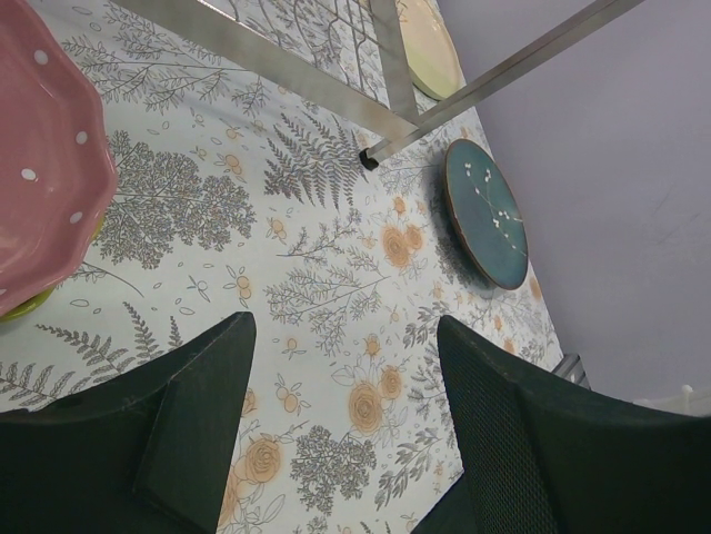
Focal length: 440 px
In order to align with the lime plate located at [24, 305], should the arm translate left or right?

Left

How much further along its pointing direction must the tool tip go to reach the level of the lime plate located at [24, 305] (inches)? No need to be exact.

1 in

